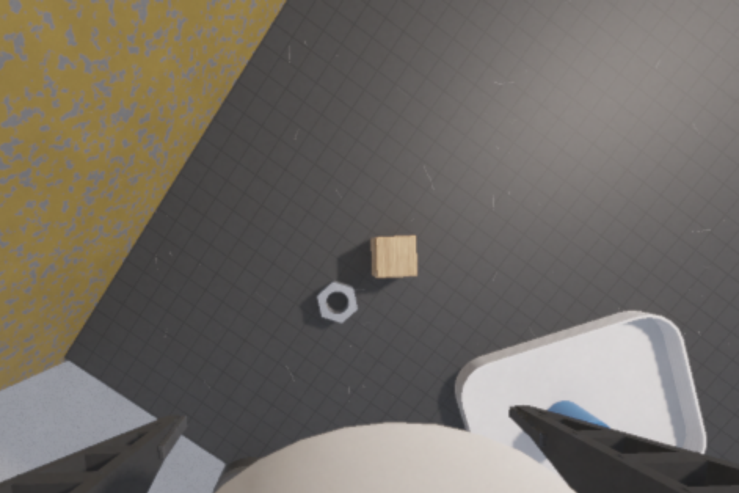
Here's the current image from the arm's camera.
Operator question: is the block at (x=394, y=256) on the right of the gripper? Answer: Yes.
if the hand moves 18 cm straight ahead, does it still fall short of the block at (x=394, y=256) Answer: Yes.
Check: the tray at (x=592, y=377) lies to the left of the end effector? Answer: No.
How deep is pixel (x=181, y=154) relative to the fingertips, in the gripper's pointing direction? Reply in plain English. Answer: Ignoring sideways offset, pixel (x=181, y=154) is ahead of the fingertips along the gripper's axis by 27.0 cm.
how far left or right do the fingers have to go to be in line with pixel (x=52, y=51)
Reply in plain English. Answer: For the fingers to line up with pixel (x=52, y=51), the hand should shift 15.0 cm left.
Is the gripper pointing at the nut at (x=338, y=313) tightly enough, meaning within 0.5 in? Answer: No.
